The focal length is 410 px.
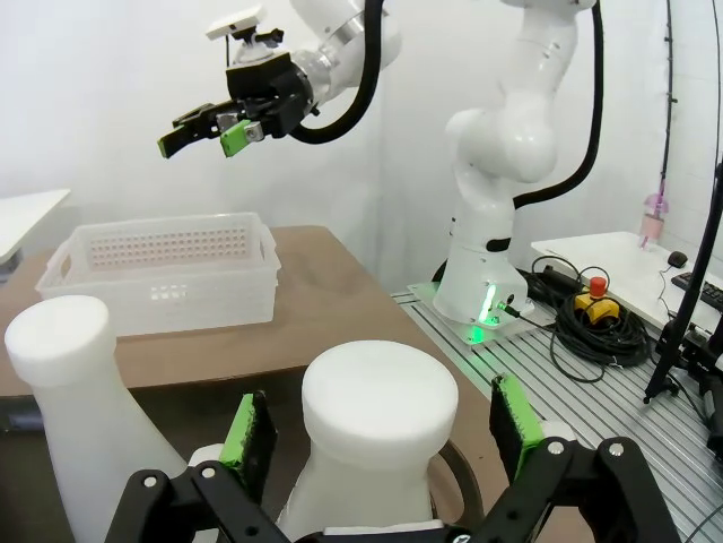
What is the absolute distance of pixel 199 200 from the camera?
129.4cm

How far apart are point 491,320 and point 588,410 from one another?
0.259 meters

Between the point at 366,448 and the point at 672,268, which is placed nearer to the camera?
the point at 366,448

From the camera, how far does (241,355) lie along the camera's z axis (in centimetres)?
40.7

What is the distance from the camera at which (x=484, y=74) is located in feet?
4.831

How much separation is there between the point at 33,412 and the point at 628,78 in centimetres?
252.3

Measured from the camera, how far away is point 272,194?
1412 mm

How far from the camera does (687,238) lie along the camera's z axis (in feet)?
6.320

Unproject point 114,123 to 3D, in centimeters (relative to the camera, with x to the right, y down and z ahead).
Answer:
(-76.3, -47.7, 105.2)

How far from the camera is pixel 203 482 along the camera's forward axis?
0.292 feet

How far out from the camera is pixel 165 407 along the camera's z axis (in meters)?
0.308

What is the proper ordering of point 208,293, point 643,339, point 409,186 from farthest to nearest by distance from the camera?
point 409,186 > point 643,339 > point 208,293

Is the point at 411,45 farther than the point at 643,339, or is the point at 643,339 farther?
the point at 411,45

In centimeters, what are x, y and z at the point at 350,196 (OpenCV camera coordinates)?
(-3.7, -31.3, 155.8)

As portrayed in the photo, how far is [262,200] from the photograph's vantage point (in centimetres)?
140.5

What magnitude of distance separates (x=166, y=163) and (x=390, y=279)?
3.440ft

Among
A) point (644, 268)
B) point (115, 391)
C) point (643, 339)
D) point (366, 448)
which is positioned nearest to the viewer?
point (366, 448)

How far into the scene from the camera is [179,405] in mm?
315

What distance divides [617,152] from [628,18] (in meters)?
0.777

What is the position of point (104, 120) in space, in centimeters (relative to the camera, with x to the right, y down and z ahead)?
(-79.2, -48.6, 103.2)

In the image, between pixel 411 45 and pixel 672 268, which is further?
pixel 411 45

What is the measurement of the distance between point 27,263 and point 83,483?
57.8cm

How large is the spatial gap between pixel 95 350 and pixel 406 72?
1.528 m
